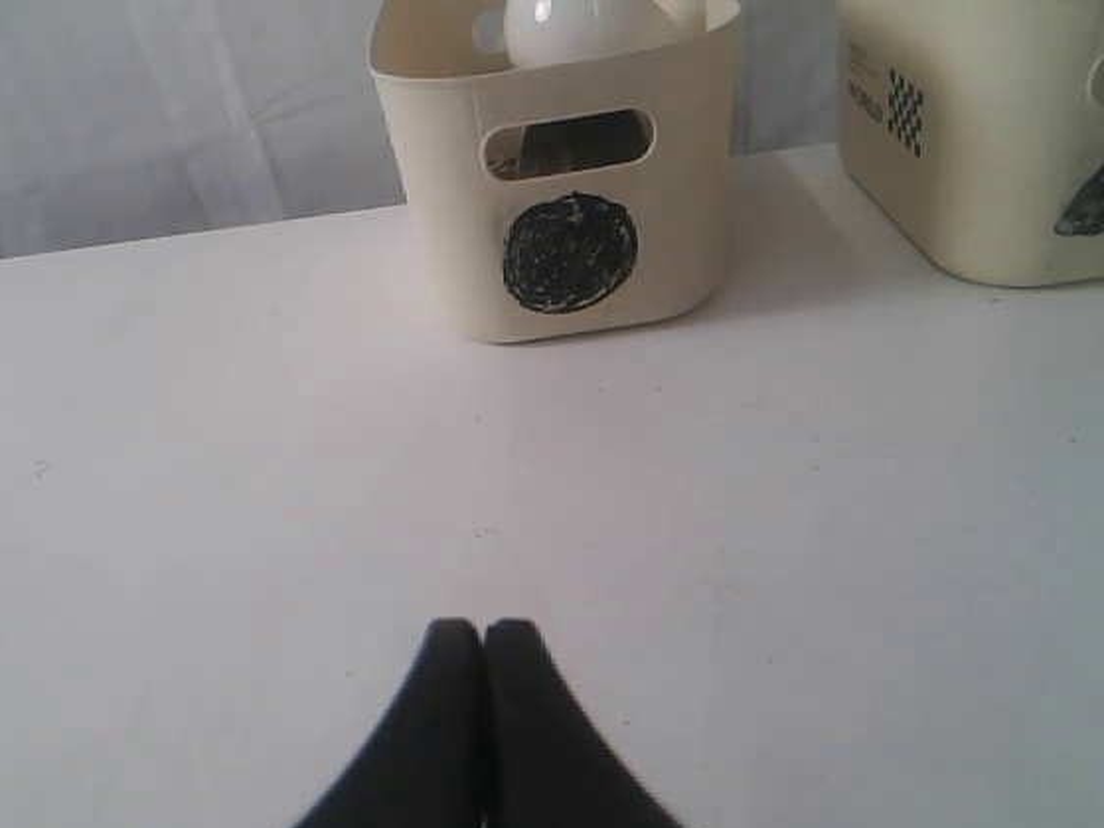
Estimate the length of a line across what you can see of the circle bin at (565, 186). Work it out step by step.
Actual size: about 15.8 cm
Edges: (401, 170), (727, 170)
Size in the image = 727 - 401 = 326 px
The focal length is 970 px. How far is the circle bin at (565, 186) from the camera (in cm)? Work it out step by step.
Distance from the camera = focal length * actual size / size in the image = 970 * 15.8 / 326 = 47.0 cm
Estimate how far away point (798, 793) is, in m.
0.278
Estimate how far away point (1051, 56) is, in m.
0.407
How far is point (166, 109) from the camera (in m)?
0.737
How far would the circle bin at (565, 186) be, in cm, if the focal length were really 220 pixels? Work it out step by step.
Distance from the camera = focal length * actual size / size in the image = 220 * 15.8 / 326 = 10.7 cm
